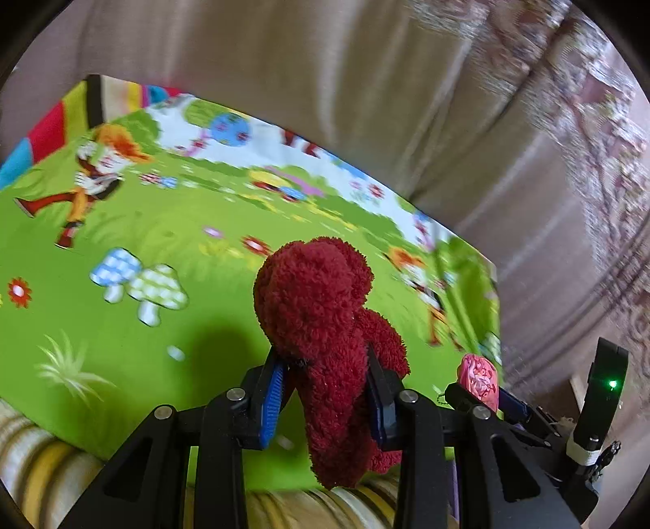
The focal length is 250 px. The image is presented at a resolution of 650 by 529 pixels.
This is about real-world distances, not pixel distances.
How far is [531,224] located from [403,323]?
0.592 meters

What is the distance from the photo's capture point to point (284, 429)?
0.178 metres

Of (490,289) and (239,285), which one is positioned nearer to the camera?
(239,285)

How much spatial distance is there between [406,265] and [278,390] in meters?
0.467

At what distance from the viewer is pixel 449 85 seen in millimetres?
367

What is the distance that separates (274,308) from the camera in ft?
0.303

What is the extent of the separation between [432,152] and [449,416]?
63.8 centimetres

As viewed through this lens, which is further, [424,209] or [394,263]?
[424,209]

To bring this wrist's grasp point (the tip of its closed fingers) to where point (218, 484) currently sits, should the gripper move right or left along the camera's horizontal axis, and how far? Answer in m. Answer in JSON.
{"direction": "left", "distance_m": 0.023}

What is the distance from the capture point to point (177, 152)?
0.366 m

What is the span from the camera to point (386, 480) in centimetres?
17.5

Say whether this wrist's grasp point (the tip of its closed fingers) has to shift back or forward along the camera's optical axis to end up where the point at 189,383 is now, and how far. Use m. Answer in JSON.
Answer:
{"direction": "forward", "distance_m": 0.033}

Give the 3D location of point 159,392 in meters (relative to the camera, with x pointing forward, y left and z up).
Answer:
(0.145, 0.119, -0.082)

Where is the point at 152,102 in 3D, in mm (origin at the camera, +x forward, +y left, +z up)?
(338, 355, 379)

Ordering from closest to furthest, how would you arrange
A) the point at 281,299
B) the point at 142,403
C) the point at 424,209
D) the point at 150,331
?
the point at 281,299
the point at 142,403
the point at 150,331
the point at 424,209

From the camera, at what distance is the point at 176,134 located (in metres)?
0.397

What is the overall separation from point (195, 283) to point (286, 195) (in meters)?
0.280

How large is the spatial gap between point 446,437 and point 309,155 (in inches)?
23.64

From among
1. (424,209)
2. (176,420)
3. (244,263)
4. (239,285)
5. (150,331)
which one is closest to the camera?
(176,420)

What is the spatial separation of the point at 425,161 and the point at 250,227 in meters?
0.491

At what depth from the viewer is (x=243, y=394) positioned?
7.6 cm

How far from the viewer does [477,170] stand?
0.515m

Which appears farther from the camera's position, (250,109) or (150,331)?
(250,109)

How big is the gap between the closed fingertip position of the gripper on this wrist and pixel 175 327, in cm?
13.5

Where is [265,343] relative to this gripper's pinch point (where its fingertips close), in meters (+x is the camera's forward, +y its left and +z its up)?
(0.094, 0.051, -0.023)

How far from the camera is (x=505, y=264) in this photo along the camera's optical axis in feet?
2.139

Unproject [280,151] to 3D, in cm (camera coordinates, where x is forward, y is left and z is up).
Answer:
(52.0, 9.3, 29.9)
